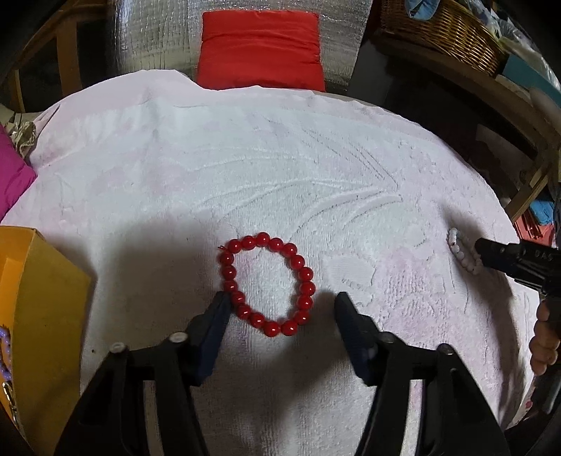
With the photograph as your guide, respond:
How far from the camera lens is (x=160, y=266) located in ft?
0.419

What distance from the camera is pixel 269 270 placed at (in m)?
0.134

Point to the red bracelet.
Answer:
(268, 284)

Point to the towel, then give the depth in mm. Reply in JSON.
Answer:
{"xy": [281, 158], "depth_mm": 209}

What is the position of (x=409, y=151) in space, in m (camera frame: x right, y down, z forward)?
(0.214, -0.148, 0.286)

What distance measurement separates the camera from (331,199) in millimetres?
178

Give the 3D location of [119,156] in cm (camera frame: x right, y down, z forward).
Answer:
(-20.6, -10.8, 20.4)

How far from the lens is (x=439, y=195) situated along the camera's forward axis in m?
0.225

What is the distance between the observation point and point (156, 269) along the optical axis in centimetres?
12.6

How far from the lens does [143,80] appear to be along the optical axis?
29.6 centimetres

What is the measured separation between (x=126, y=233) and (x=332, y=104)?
16.54 inches

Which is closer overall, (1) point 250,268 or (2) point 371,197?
(1) point 250,268

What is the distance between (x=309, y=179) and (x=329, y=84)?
830 millimetres

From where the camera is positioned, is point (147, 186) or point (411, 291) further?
point (147, 186)

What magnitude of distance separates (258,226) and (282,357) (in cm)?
8.9

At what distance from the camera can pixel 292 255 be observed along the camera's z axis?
5.41 inches

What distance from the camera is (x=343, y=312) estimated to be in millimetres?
104

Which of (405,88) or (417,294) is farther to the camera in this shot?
(405,88)

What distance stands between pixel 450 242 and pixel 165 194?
0.928 ft
